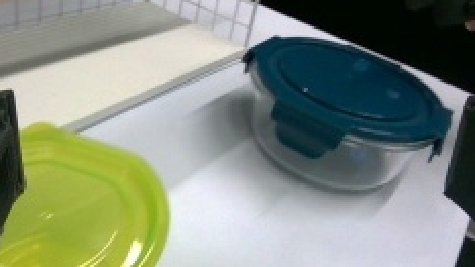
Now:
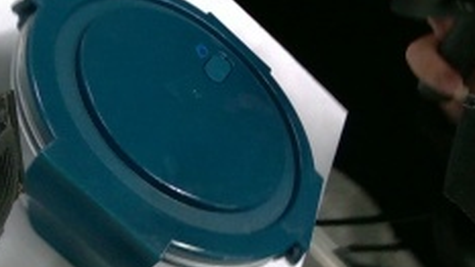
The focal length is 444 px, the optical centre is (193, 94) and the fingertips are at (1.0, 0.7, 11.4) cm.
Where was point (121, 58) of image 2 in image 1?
[304, 66]
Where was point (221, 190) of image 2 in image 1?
[380, 111]
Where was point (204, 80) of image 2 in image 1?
[353, 71]
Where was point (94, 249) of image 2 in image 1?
[311, 137]
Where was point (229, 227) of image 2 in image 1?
[389, 125]
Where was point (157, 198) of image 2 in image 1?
[343, 114]
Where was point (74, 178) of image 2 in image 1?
[298, 106]
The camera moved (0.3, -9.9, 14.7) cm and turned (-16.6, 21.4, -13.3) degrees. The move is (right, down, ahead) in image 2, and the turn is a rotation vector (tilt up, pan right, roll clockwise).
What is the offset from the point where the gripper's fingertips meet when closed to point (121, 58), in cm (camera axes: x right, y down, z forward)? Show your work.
Same point in image 1: (304, 66)
Lens distortion: small
Without the rotation = (304, 66) rotated by (16.6, -21.4, 13.3) degrees = (157, -59)
Shift in y = -59 - 58 = -117 px
Pixels from centre = -59 - 94 = -153 px
Depth = (focal length · move down - pixels from centre · move ahead) / shift = (444 · (-9.9) - (-153) · 14.7) / (-117) = (-4395.6 - (-2249.1)) / (-117) = -2146.5 / (-117) = 18.3 cm
Right of the camera = (x - centre x) · depth / focal length = (121 - 193) · 18.3 / 444 = -3.0 cm
Down from the camera = (y - centre y) · depth / focal length = (58 - 94) · 18.3 / 444 = -1.5 cm
From the fingertips = (right, down, depth) - fingertips = (-3.0, -1.5, 18.3) - (1.0, 0.7, 11.4) = (-4.0, -2.2, 6.9) cm
Between the fingers? no
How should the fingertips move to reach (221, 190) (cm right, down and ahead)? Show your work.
Same point in image 1: (380, 111)
Lens distortion: small
Without the rotation = (380, 111) rotated by (16.6, -21.4, 13.3) degrees = (213, 5)
Shift in y = 5 - 190 = -185 px
Pixels from centre = 5 - 94 = -89 px
Depth = (focal length · move down - pixels from centre · move ahead) / shift = (444 · (-9.9) - (-89) · 14.7) / (-185) = (-4395.6 - (-1308.3)) / (-185) = -3087.3 / (-185) = 16.7 cm
Right of the camera = (x - centre x) · depth / focal length = (221 - 193) · 16.7 / 444 = 1.1 cm
Down from the camera = (y - centre y) · depth / focal length = (190 - 94) · 16.7 / 444 = 3.6 cm
From the fingertips = (right, down, depth) - fingertips = (1.1, 3.6, 16.7) - (1.0, 0.7, 11.4) = (0.1, 2.9, 5.3) cm
Between the fingers? no
